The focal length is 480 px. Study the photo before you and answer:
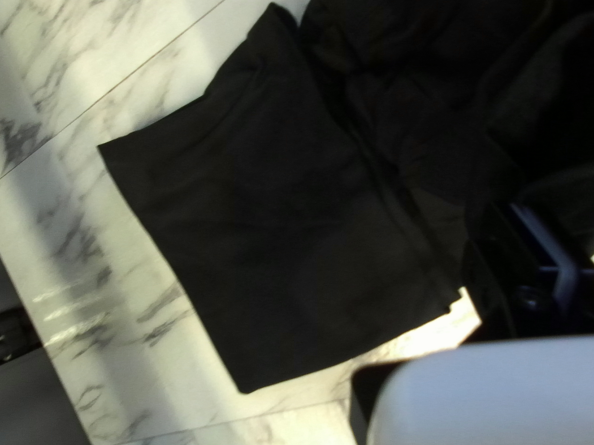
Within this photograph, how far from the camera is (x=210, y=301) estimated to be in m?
0.401

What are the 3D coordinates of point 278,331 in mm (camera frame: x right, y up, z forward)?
(-13, -80, 361)

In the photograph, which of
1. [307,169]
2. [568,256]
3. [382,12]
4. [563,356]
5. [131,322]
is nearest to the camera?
[563,356]

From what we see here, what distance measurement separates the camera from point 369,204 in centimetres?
30.9

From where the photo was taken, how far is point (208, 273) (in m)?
0.391

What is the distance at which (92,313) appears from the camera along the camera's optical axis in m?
0.500

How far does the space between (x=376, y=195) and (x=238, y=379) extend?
0.686ft

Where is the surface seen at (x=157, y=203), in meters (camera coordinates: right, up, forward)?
(-0.114, 0.015, 0.408)

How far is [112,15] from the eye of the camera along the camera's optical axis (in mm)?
405

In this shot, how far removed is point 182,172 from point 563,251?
0.299 metres

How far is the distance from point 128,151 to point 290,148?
0.159m

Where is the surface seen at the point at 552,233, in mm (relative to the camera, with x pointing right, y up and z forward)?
(69, -3, 131)

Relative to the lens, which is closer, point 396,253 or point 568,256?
point 568,256

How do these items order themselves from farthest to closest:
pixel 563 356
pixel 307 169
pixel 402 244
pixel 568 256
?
pixel 307 169 → pixel 402 244 → pixel 568 256 → pixel 563 356

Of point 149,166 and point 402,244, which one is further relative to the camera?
point 149,166

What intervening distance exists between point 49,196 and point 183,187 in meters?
0.191

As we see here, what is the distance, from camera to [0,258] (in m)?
0.563

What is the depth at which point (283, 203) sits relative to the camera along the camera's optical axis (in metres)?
0.338

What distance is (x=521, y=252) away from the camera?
12.6 cm

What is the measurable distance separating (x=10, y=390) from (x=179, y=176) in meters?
0.347

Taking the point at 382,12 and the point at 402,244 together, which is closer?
the point at 382,12

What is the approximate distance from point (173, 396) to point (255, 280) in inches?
7.44

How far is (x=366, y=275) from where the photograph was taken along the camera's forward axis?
315 millimetres
